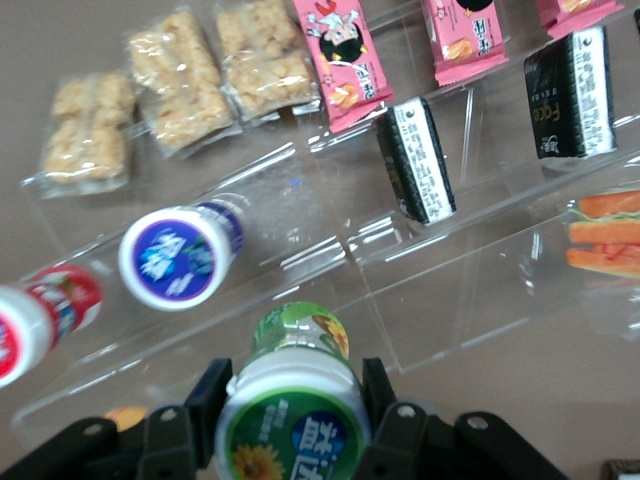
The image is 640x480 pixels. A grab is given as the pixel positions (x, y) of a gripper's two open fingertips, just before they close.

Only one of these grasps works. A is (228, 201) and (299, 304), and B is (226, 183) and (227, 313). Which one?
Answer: B

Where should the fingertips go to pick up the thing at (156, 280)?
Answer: [[153, 195], [224, 302]]

